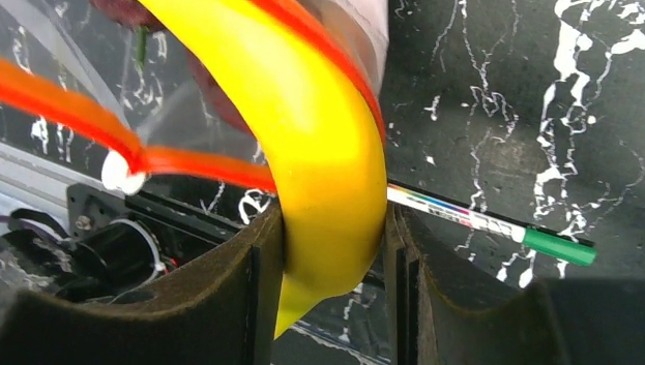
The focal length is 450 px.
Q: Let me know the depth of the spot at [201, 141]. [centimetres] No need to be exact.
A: 37 centimetres
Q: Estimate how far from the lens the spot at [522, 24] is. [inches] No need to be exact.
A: 9 inches
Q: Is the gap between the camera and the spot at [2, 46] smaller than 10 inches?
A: no
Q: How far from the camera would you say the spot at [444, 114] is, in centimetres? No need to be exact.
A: 28 centimetres
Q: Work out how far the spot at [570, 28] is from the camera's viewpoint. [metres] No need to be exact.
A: 0.23 metres
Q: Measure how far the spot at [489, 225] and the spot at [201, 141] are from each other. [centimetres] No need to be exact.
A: 23 centimetres
